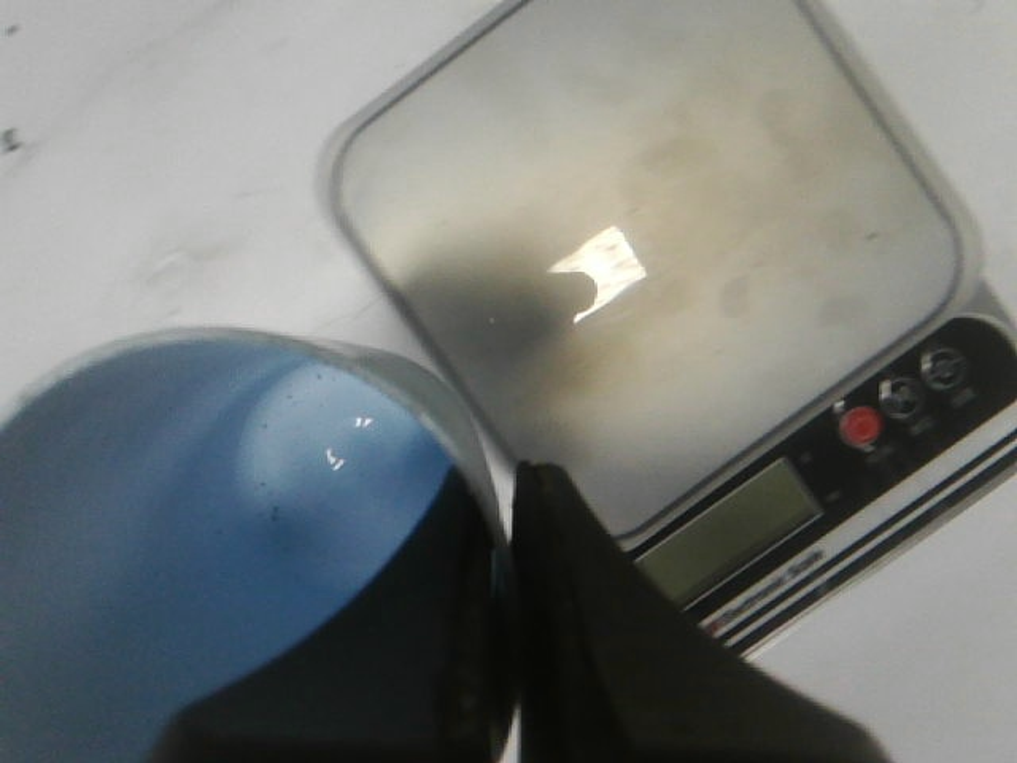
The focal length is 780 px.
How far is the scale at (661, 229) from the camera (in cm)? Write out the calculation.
Physical size ≈ 13.8 cm
Opposite edges: (486, 429), (908, 131)
Size in the image = √((908 − 486)² + (429 − 131)²) = 517 px
Distance = focal length × physical size ÷ size in the image = 780 × 13.8 ÷ 517 = 20.8 cm
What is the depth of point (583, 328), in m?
0.211
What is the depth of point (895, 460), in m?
0.229
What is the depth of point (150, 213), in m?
0.252
